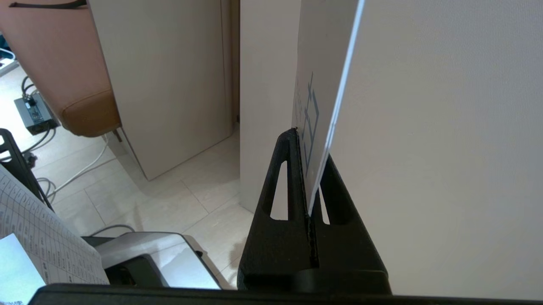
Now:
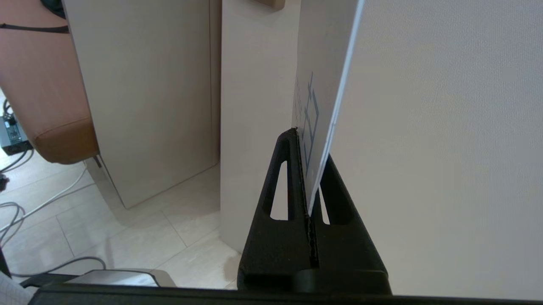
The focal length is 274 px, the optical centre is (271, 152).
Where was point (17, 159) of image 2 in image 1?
[41, 138]
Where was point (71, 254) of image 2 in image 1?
[103, 223]
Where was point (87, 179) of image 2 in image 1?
[109, 154]
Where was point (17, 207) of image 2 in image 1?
[48, 182]
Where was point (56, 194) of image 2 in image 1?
[82, 169]
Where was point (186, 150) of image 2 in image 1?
[201, 122]
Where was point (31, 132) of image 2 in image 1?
[57, 106]
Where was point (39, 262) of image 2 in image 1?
[75, 230]
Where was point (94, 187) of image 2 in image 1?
[116, 161]
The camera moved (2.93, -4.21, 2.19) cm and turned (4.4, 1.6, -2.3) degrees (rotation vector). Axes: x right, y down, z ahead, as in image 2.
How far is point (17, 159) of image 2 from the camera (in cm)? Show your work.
In image 1: (41, 138)
Lens distortion: small
Corrected for the turn = (41, 138) rotated by (-4.4, -1.6, 2.3) degrees = (29, 149)
Disparity in x = 29 − 17 = 12 px
Pixels from centre = 29 − 271 = -242 px
Depth = (focal length × move right − pixels from centre × move ahead) / disparity = (274 × 2.93 − (-242) × 2.19) / 12 = (802.82 − (-529.98)) / 12 = 1332.8 / 12 = 111.1 cm
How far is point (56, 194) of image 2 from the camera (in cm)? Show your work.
In image 1: (82, 169)
Lens distortion: small
Corrected for the turn = (82, 169) rotated by (-4.4, -1.6, 2.3) degrees = (68, 183)
Disparity in x = 68 − 56 = 12 px
Pixels from centre = 68 − 271 = -203 px
Depth = (focal length × move right − pixels from centre × move ahead) / disparity = (274 × 2.93 − (-203) × 2.19) / 12 = (802.82 − (-444.57)) / 12 = 1247.39 / 12 = 103.9 cm
